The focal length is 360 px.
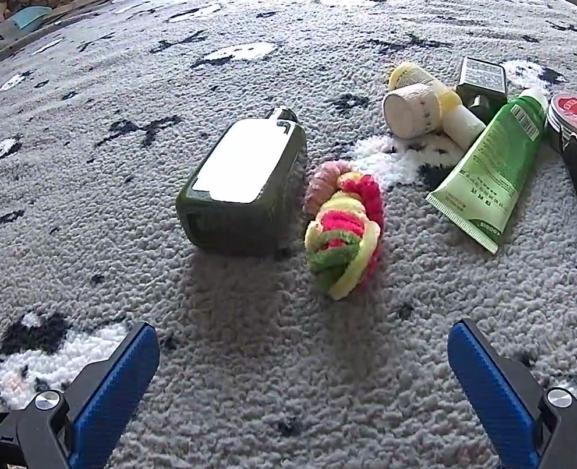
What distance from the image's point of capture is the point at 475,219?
0.165 metres

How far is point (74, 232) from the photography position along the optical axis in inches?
7.93

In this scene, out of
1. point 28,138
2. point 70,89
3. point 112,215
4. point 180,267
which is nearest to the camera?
point 180,267

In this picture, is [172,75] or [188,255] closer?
[188,255]

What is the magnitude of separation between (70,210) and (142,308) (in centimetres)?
11.3

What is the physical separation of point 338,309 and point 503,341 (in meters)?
0.073

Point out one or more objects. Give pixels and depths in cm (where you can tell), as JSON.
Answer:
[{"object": "blanket", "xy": [282, 455], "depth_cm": 11.4}, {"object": "dark green bottle", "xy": [244, 190], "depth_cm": 15.7}, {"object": "tape roll", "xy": [414, 110], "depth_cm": 20.1}, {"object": "hair ties", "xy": [343, 235]}]

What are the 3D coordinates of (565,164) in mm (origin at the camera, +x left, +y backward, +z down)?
(-193, -193, -48)

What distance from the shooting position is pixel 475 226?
0.164m

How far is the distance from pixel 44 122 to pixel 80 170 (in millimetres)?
161

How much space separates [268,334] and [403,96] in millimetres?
159

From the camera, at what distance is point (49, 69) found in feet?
1.533

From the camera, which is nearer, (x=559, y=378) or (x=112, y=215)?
(x=559, y=378)

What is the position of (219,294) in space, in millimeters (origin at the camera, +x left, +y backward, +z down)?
(32, -161, 27)

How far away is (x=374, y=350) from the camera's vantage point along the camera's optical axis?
0.446ft

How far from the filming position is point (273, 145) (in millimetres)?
178

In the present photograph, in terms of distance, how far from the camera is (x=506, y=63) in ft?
0.966

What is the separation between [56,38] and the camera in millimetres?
629
